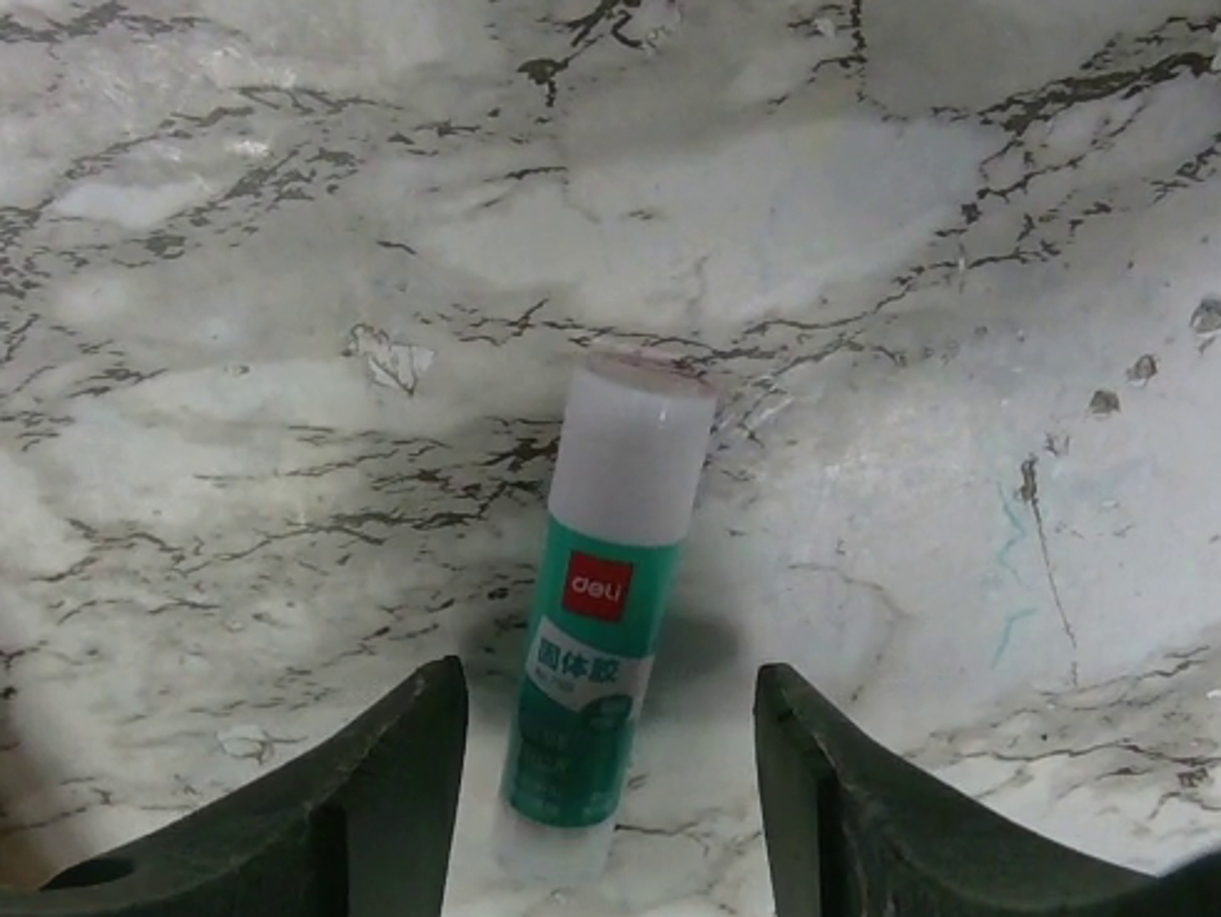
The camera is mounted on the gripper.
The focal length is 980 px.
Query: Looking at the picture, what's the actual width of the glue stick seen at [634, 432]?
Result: Roughly 1.8 cm.
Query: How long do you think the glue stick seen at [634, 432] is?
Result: around 8.3 cm
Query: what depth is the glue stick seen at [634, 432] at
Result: Roughly 13.2 cm from the viewpoint.
